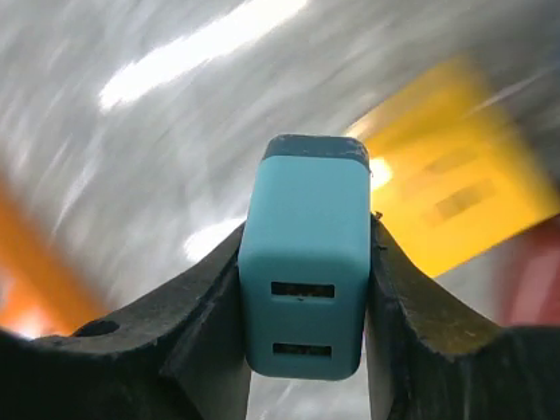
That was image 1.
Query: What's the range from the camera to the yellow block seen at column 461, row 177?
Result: Approximately 17.5 cm
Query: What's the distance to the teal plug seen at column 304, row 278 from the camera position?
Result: Approximately 10.3 cm
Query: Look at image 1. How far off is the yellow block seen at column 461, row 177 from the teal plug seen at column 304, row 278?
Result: Approximately 9.5 cm
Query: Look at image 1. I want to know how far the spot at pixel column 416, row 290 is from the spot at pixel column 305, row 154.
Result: Approximately 4.5 cm
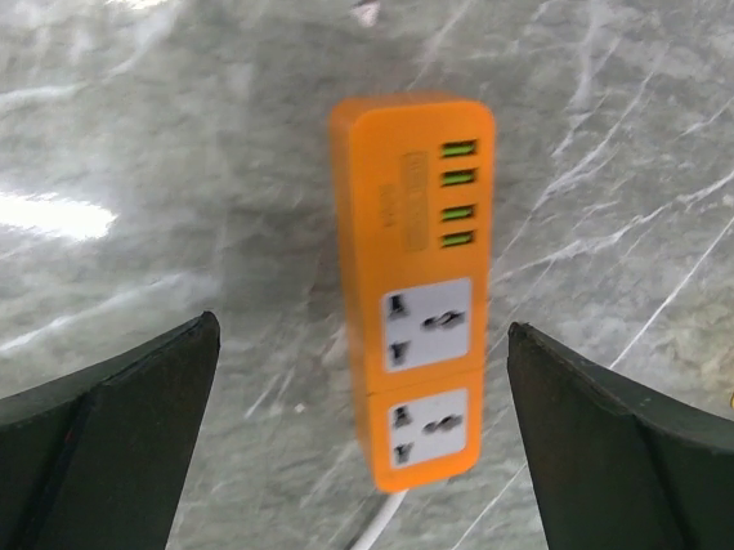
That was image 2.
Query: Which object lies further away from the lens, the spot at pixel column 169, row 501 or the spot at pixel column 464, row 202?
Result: The spot at pixel column 464, row 202
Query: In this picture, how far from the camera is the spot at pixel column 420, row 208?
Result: Approximately 16.5 cm
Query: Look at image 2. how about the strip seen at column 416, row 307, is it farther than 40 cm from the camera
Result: No
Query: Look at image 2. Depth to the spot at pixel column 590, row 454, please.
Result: Approximately 8.9 cm
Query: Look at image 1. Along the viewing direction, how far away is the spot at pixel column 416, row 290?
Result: Approximately 9.1 cm
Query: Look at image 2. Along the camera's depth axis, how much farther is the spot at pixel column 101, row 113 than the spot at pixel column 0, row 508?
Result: Approximately 8.9 cm
